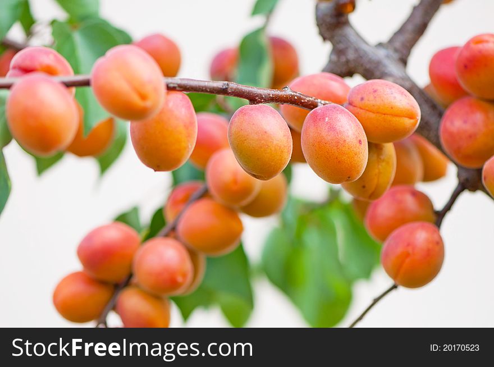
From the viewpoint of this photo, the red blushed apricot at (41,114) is 21 inches away.
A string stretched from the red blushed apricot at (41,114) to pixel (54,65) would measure 3 inches.
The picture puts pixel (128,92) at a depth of 21 inches.
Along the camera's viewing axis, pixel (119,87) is 21 inches out.
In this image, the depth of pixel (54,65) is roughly 24 inches.
